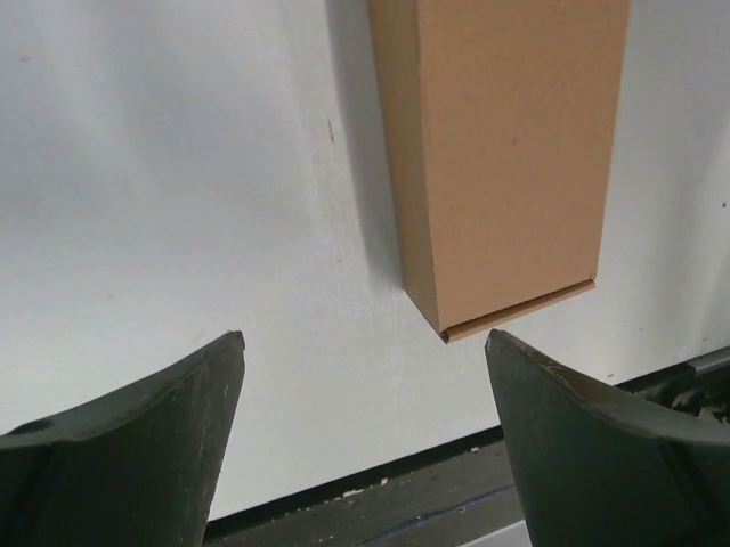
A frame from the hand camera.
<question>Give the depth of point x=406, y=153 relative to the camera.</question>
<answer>The estimated depth of point x=406, y=153 from the camera is 178mm.</answer>
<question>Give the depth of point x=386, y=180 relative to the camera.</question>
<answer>The estimated depth of point x=386, y=180 from the camera is 220mm.</answer>
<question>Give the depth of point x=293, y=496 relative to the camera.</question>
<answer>The estimated depth of point x=293, y=496 from the camera is 304mm.</answer>
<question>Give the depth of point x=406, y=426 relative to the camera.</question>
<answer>The estimated depth of point x=406, y=426 from the camera is 309mm.</answer>
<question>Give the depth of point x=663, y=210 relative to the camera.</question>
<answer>The estimated depth of point x=663, y=210 from the camera is 290mm.</answer>
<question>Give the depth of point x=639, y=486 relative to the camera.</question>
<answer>The estimated depth of point x=639, y=486 from the camera is 68mm.</answer>
